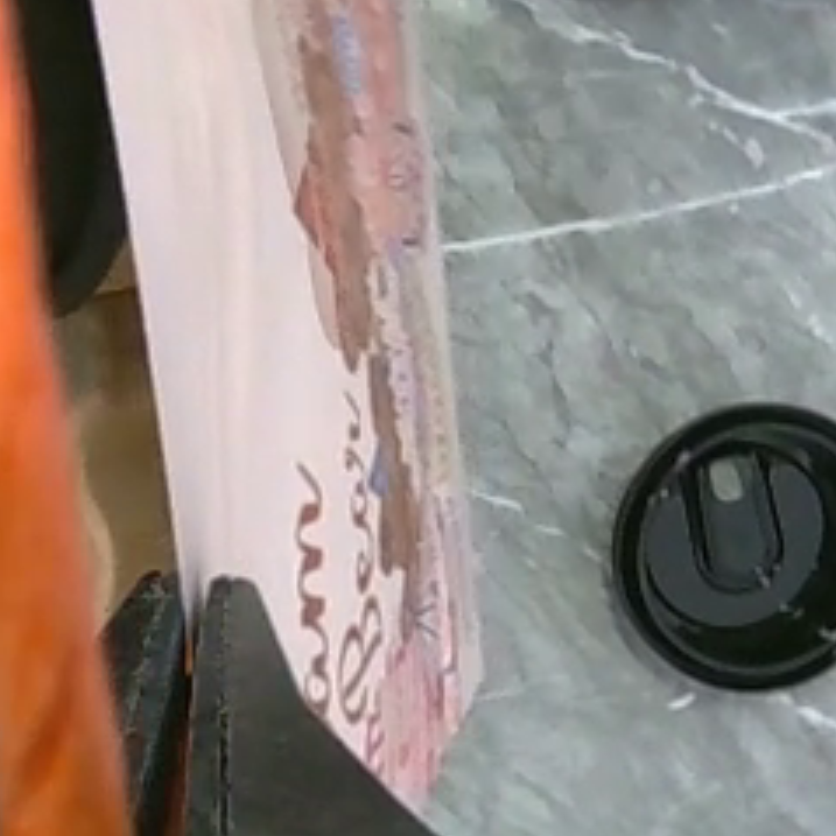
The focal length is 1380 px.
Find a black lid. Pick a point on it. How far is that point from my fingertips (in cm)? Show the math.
Where the fingertips would meet: at (197, 608), depth ≈ 14.9 cm
Black lid: at (760, 529), depth ≈ 43.4 cm
Forward = object depth - fingertip depth = 43.4 - 14.9 = 28.5 cm
Right of the fingertips ≈ 16.8 cm
Down from the fingertips ≈ 1.1 cm
Total distance = √(forward² + right² + down²) = √(28.5² + 16.8² + 1.1²) = 33.1 cm
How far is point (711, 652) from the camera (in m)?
0.430
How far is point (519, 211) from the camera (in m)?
0.429
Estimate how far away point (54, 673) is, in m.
0.072
